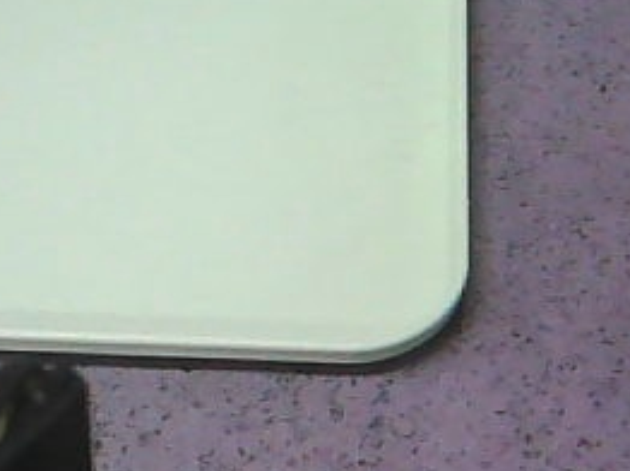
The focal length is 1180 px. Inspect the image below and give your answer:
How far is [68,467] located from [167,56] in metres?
0.331

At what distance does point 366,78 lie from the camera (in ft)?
1.390

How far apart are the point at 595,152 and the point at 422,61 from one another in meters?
0.074

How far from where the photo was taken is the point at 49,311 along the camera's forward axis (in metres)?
0.355

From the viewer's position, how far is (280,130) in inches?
15.93

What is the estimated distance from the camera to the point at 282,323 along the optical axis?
1.145ft

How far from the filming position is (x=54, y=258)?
1.210ft

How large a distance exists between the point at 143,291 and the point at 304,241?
0.051 m

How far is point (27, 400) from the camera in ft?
0.350

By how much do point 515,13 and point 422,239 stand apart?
0.128 metres

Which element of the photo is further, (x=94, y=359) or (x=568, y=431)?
(x=94, y=359)

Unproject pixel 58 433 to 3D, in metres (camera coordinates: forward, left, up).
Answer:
(0.112, 0.023, -0.018)

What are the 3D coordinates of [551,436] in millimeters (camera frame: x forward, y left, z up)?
(323, -64, -54)

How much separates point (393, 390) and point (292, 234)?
0.212 feet

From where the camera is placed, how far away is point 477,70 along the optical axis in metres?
0.428

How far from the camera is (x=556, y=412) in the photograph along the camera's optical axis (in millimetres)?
328

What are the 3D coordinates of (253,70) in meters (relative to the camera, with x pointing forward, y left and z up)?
(0.426, 0.022, 0.059)

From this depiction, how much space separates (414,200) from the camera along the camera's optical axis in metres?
0.381

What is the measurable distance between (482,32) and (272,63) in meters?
0.082
